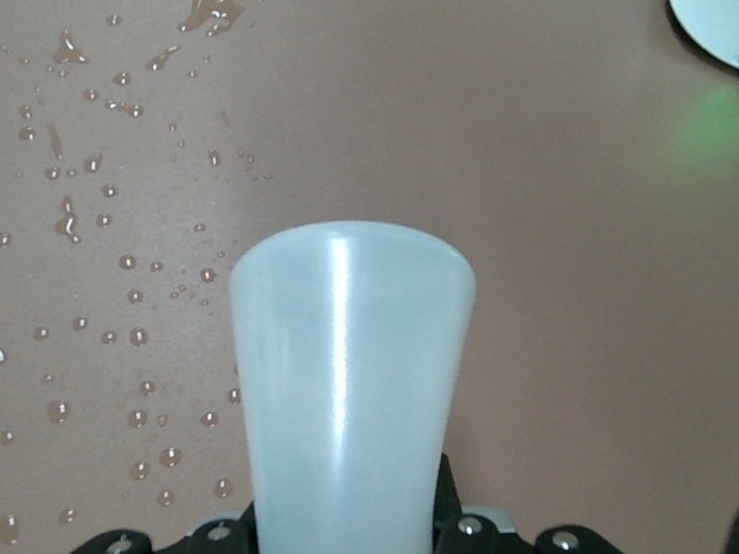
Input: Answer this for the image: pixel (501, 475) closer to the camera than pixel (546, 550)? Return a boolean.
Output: False
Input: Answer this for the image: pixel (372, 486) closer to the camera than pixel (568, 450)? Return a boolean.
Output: True
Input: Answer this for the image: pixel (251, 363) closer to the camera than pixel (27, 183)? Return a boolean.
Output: True
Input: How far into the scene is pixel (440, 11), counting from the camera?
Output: 44.1 cm
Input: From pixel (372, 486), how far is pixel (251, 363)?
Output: 3.9 cm
